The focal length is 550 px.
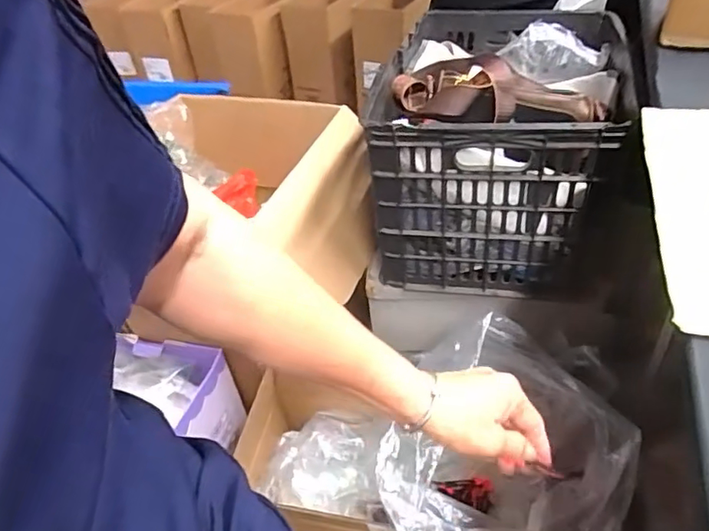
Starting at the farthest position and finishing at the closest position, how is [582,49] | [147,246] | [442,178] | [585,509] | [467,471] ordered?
[582,49], [467,471], [442,178], [585,509], [147,246]

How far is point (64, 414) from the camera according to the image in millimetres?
168

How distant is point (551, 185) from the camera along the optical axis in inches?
27.63

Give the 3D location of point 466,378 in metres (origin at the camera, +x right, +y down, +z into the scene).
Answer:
(0.089, 0.090, 0.431)

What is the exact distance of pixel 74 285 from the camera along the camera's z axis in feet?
0.56

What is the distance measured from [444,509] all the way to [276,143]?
0.80 metres

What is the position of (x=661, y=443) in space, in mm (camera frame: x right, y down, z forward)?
(450, 261, 783)

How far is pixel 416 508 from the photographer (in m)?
0.63

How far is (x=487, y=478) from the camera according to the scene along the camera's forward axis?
806 millimetres

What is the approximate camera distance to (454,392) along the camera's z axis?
410 mm

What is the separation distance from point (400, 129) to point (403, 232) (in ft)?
0.52

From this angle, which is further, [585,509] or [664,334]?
[664,334]

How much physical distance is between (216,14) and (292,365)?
67.58 inches

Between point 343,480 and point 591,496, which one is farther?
point 343,480

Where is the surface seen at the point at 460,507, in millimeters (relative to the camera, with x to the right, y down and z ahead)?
(128, 293, 651)

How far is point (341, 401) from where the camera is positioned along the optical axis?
37.79 inches

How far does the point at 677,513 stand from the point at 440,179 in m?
0.59

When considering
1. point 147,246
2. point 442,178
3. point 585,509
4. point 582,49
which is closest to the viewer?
point 147,246

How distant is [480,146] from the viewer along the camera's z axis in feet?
2.24

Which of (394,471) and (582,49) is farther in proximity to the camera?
(582,49)

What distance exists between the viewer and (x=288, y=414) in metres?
0.97

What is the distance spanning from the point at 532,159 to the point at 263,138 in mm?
643

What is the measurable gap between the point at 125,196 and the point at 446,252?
0.61m
